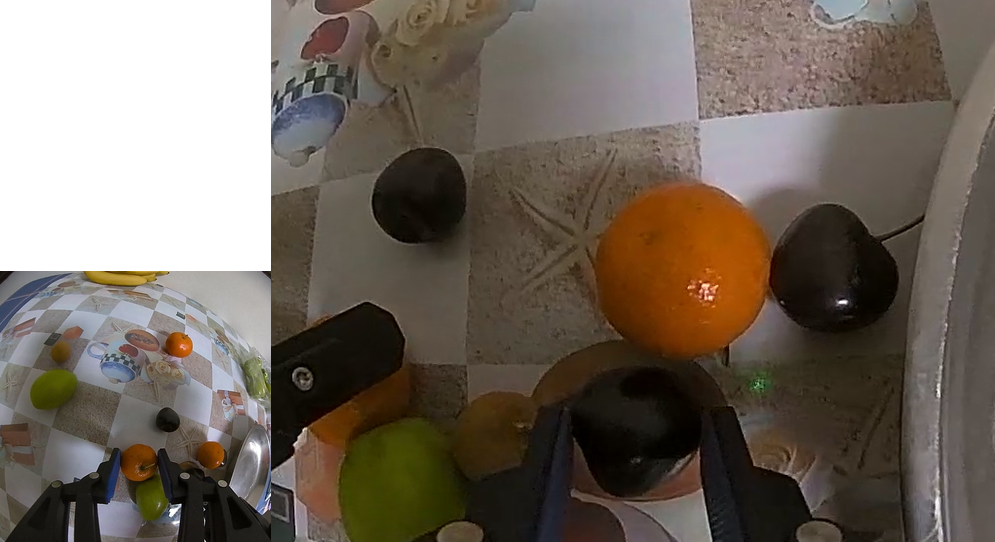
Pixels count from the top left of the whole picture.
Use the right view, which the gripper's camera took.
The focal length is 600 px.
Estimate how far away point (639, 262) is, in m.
0.117
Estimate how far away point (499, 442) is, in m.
0.132
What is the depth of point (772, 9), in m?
0.150
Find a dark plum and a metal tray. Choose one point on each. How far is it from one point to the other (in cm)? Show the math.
Dark plum: pixel (635, 431), depth ≈ 12.2 cm
Metal tray: pixel (946, 285), depth ≈ 9.6 cm
Gap in the image plane ≈ 6.3 cm
Depth gap = 12.2 − 9.6 = 2.6 cm
Straight-line distance = √(gap in the image plane² + depth gap²) = √(6.3² + 2.6²) = 6.8 cm
